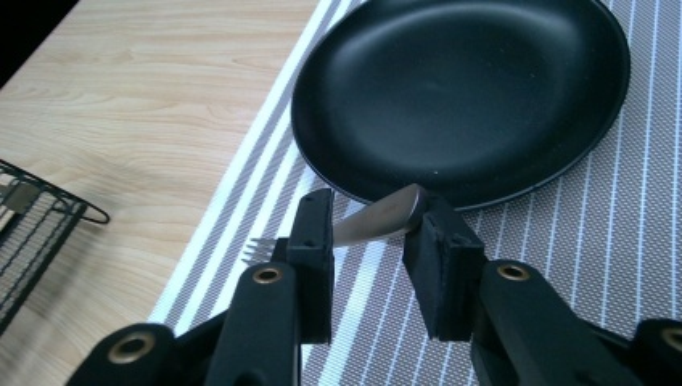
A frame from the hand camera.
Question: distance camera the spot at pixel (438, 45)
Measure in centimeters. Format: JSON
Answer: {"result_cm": 26.9}

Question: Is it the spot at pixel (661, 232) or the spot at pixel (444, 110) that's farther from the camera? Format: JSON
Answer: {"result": "spot at pixel (444, 110)"}

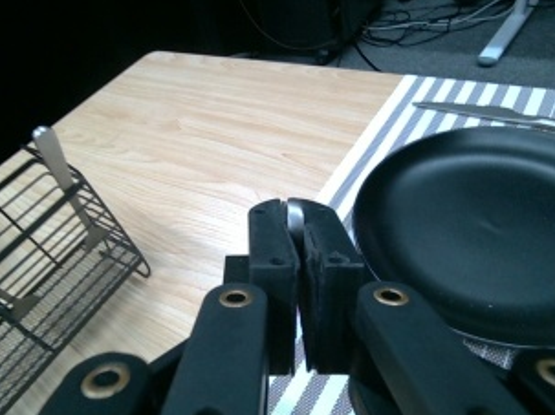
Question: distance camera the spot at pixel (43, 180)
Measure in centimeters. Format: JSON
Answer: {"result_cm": 53.3}

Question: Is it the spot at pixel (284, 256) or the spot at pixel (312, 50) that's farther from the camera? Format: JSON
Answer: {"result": "spot at pixel (312, 50)"}

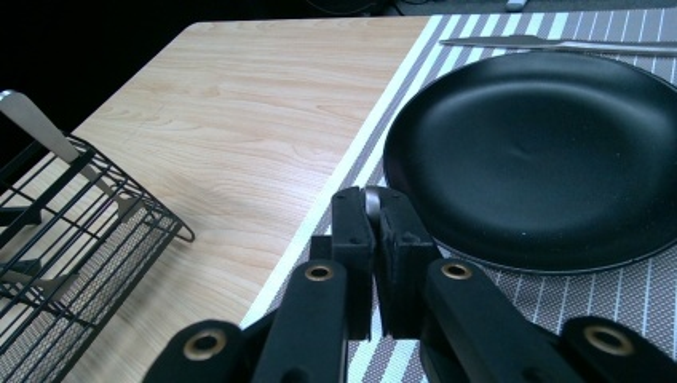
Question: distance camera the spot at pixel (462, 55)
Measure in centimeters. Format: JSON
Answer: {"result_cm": 37.7}

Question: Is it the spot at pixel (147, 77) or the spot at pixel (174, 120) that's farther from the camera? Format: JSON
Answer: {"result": "spot at pixel (147, 77)"}

